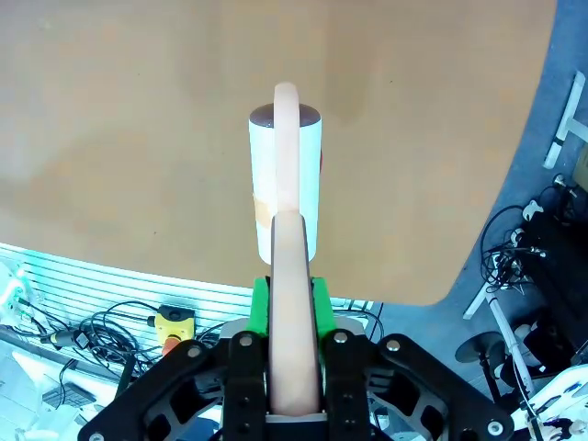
Kindly provide the distance between the spot at x=156, y=421 and the table at pixel x=138, y=93. 362 millimeters.
Kindly provide the distance between the spot at x=437, y=236 and the spot at x=97, y=268. 633 millimeters.
Kindly provide the distance between the spot at x=227, y=108 and the spot at x=148, y=126. 101 millimeters.
Kindly provide the distance between the spot at x=262, y=191 and the spot at x=298, y=75. 199 millimeters.
the depth at the spot at x=437, y=236? 446 millimeters.
Give me the depth of the table at pixel x=138, y=93. 339 millimeters.
